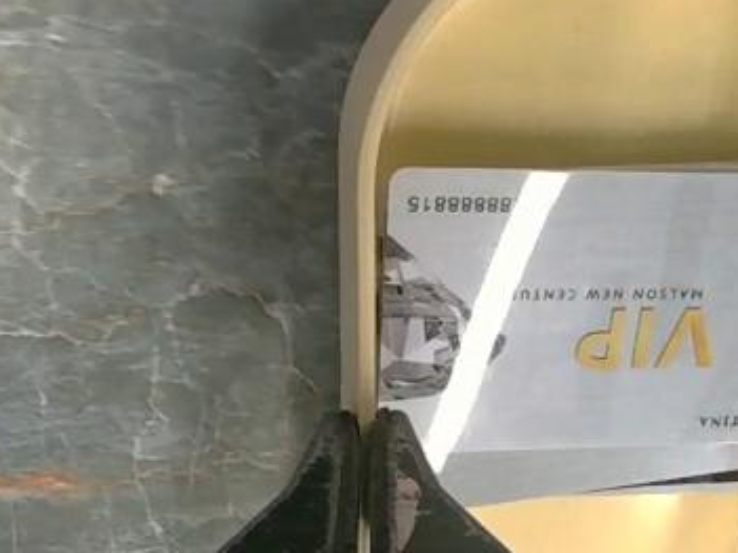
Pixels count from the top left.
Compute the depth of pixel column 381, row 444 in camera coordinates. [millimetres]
About 125mm from the camera.

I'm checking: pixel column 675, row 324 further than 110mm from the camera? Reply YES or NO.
YES.

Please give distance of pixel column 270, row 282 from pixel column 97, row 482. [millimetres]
54mm

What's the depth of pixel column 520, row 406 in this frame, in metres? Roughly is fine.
Looks like 0.17m.

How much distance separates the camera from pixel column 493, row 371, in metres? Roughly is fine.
The depth is 0.16m.

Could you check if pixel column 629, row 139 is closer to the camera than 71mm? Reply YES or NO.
NO.

